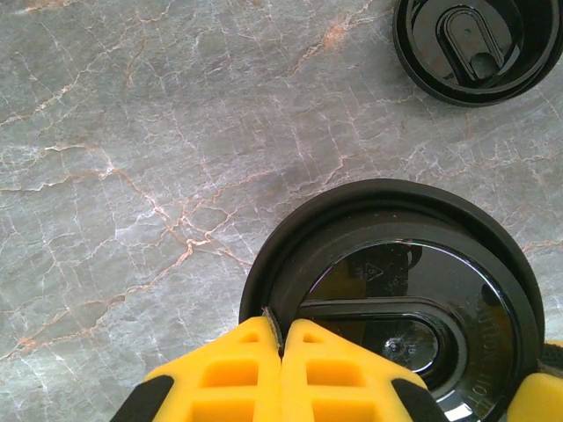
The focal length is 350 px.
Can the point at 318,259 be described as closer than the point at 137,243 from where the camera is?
Yes

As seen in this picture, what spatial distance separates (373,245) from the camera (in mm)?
89

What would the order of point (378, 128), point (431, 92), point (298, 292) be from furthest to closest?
point (378, 128)
point (431, 92)
point (298, 292)

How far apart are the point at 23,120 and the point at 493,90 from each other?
26.8 centimetres

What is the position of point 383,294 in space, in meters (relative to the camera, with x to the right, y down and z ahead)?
(0.029, 0.023, 0.094)

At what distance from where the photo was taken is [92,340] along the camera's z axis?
0.220m

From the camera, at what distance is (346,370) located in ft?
0.235

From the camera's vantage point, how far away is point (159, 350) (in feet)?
0.725

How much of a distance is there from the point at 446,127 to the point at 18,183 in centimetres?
26.3

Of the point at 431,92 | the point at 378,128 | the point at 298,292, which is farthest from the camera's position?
the point at 378,128

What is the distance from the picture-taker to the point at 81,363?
221 mm

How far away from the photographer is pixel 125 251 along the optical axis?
21.4cm

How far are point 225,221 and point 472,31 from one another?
182mm

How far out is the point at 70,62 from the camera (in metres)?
0.203

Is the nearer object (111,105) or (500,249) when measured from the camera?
(500,249)

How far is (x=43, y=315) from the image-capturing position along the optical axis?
0.218m

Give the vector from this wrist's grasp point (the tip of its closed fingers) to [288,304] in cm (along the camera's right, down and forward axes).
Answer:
(0.2, -1.1, -0.7)

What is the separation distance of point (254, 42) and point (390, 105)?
0.089m

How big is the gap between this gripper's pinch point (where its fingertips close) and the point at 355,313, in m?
0.021

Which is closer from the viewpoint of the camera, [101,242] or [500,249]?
[500,249]

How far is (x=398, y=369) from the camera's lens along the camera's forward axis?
0.067m

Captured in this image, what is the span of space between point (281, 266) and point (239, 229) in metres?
0.115

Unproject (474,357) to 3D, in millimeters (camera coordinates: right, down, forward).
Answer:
(55, 40, 95)

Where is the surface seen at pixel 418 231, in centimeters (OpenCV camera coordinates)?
(3.6, 0.5, 8.8)

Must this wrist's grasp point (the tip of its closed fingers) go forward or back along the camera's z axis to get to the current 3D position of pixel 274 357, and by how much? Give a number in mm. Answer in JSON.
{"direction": "back", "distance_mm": 22}

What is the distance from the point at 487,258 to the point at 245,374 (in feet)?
0.220

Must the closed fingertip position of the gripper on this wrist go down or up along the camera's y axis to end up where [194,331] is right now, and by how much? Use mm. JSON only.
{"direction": "down", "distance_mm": 42}
